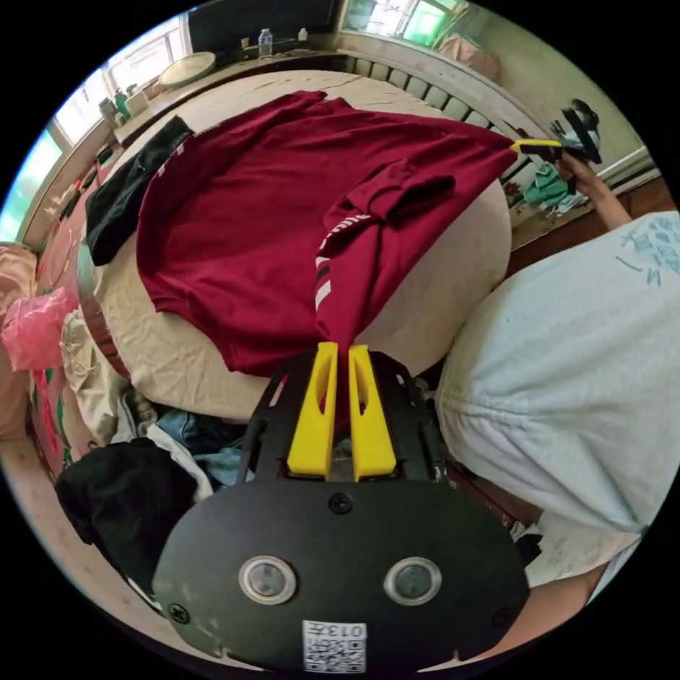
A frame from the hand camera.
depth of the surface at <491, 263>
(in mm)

368 millimeters

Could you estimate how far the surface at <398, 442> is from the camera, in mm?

67 millimeters

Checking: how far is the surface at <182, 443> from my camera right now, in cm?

25.5 centimeters

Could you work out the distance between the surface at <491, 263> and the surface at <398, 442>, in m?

0.493 meters

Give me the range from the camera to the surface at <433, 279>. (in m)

0.341 meters

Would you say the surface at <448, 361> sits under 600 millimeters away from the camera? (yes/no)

yes

